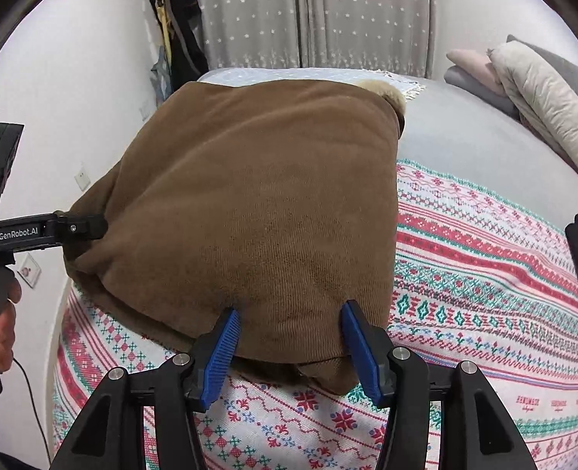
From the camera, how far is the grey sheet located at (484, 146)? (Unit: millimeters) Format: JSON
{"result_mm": 420}

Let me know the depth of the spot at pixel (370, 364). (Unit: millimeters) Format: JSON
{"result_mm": 73}

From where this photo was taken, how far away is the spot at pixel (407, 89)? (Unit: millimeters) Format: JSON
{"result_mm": 714}

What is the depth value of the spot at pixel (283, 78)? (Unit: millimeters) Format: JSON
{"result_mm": 748}

